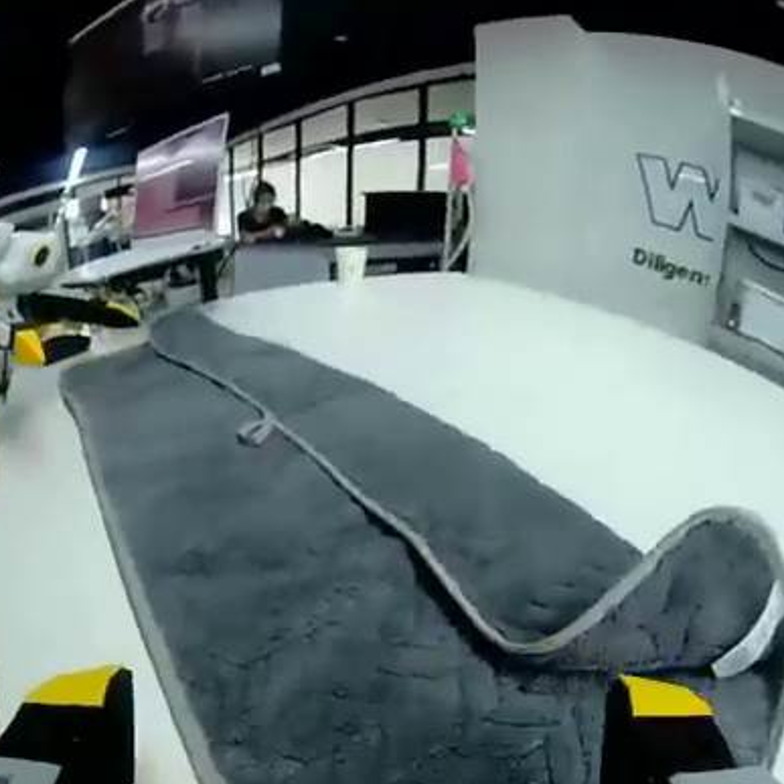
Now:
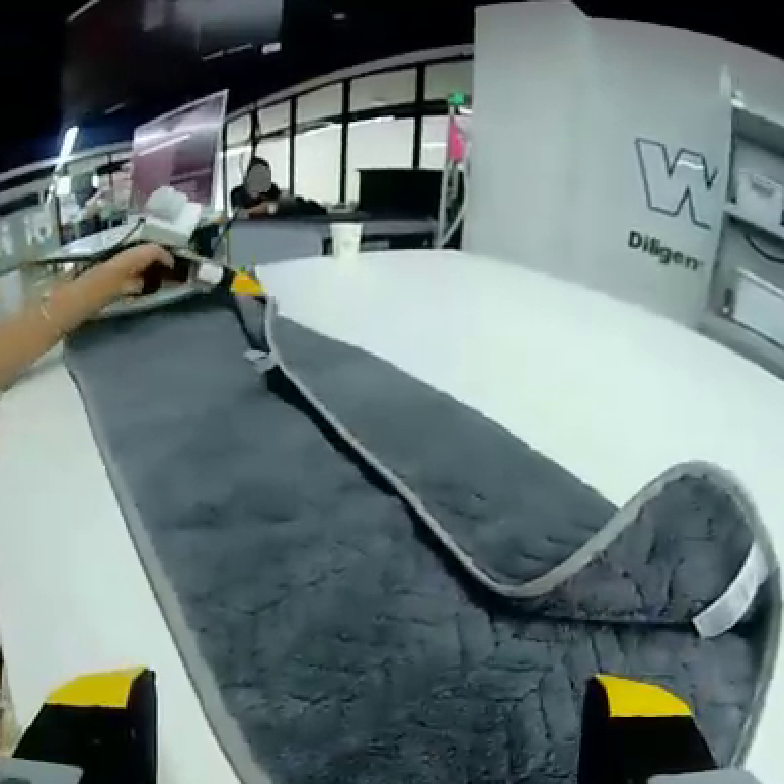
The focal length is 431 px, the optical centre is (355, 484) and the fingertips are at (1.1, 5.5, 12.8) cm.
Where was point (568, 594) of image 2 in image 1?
[578, 650]
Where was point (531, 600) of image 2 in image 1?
[540, 657]
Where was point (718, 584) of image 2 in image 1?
[736, 629]
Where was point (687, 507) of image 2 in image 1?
[708, 552]
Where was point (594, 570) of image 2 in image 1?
[607, 625]
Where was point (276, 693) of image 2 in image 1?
[267, 753]
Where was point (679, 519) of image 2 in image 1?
[699, 565]
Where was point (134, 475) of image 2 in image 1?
[127, 516]
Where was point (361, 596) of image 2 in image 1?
[359, 649]
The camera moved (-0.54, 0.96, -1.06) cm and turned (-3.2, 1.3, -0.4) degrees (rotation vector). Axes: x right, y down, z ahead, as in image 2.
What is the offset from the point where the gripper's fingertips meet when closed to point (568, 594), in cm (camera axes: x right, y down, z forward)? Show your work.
Same point in image 1: (578, 650)
Lens distortion: too large to triangulate
Depth ~ 15.5 cm
Right of the camera ~ 8.6 cm
Down from the camera ~ 4.4 cm
Offset = (right, down, depth) - fingertips = (8.6, 4.4, 15.5) - (1.1, 5.5, 12.8) = (7.5, -1.1, 2.7) cm
If I closed now, would that point be between the fingertips? no
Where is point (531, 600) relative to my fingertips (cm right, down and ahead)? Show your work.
Same point in image 1: (540, 657)
Lens distortion: too large to triangulate
Depth ~ 16.0 cm
Right of the camera ~ 7.2 cm
Down from the camera ~ 4.7 cm
Offset = (right, down, depth) - fingertips = (7.2, 4.7, 16.0) - (1.1, 5.5, 12.8) = (6.1, -0.8, 3.2) cm
If I closed now, would that point be between the fingertips? no
